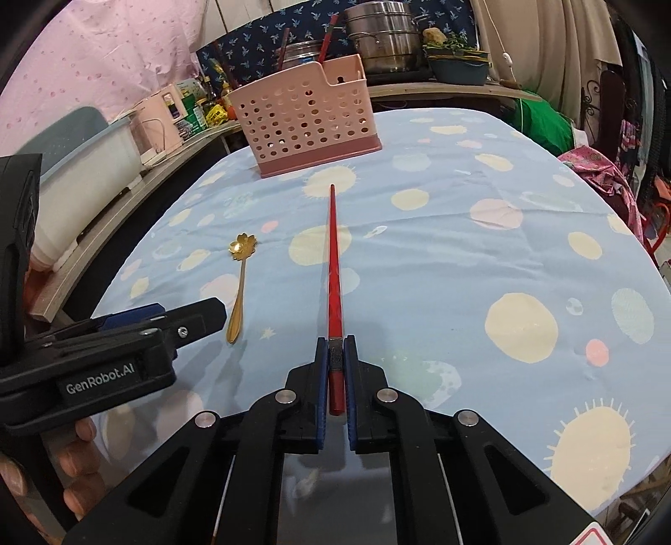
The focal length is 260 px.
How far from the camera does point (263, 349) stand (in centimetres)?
15.3

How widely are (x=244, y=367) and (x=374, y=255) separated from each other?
11.6 cm

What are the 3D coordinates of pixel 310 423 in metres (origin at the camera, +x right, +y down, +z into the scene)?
(-0.008, 0.042, 0.069)

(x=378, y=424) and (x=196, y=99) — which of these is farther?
(x=196, y=99)

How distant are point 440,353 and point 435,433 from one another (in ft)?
0.21

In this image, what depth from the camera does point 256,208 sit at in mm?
285

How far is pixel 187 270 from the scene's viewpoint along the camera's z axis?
24.0 centimetres

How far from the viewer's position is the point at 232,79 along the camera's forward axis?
1006 millimetres

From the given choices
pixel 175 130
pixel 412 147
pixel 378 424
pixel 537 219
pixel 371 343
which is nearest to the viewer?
pixel 378 424

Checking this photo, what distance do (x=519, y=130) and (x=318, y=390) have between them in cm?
111.2

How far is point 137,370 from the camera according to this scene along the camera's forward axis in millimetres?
65

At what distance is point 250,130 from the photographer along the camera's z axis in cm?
30.5

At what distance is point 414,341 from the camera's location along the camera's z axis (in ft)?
0.43

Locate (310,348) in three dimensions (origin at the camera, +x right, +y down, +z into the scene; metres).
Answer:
(-0.015, 0.038, 0.146)

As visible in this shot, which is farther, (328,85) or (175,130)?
(175,130)

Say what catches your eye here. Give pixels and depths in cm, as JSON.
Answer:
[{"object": "bench", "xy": [482, 294], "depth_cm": 13.9}, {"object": "red chopstick", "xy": [334, 268], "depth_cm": 17.2}]

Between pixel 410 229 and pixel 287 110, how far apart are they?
23.6 centimetres

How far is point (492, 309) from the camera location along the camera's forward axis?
0.13 m
